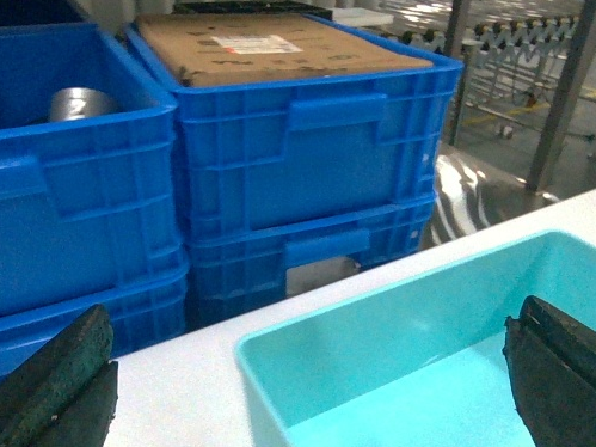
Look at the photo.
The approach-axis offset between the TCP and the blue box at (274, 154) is 362 millimeters.
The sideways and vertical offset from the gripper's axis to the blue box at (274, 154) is 3 millimeters left and 120 millimeters down.
